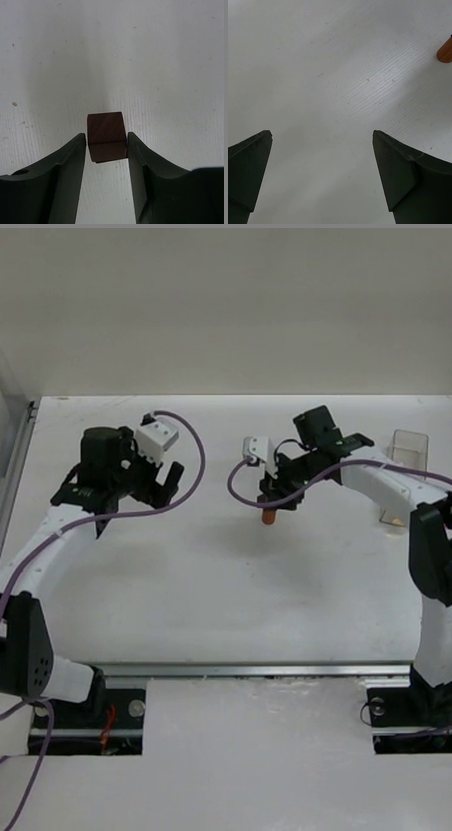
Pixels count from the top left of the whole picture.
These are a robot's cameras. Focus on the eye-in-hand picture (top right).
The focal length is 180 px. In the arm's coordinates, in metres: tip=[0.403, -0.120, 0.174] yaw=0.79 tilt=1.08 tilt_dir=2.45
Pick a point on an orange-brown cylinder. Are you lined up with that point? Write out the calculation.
Orange-brown cylinder: pixel (448, 51)
Where the gripper would land if lowered straight down: (339, 141)
Error right in the image ≈ 0.165 m
Error up in the image ≈ 0.126 m
Image right, in the arm's axes = (cos(yaw), sin(yaw)) = (cos(0.79), sin(0.79)) = (0.704, 0.710)
Image up, in the arm's axes = (-sin(yaw), cos(yaw)) = (-0.710, 0.704)
Move = error right * image right + error up * image up = 0.165 * (0.704, 0.710) + 0.126 * (-0.710, 0.704) = (0.027, 0.206) m
Target = tip + move = (0.403, -0.120) + (0.027, 0.206) = (0.430, 0.086) m
Distance to move = sqrt(0.027^2 + 0.206^2) = 0.208 m
Lined up (within 0.02 m)? 0.208 >= 0.02, so no
